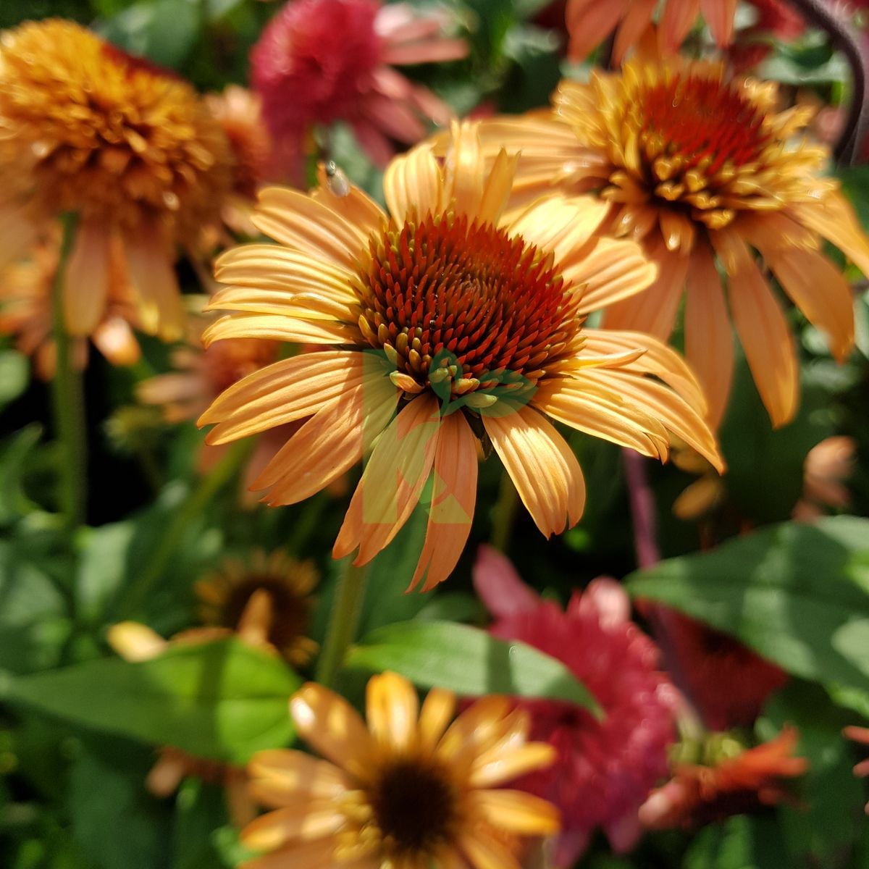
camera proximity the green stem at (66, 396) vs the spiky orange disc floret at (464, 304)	the spiky orange disc floret
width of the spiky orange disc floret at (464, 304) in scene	3.5 centimetres
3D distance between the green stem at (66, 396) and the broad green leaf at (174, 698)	8.1 centimetres
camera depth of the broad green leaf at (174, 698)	21.1 centimetres
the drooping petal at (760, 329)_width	0.8 centimetres
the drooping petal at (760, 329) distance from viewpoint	21.7 centimetres
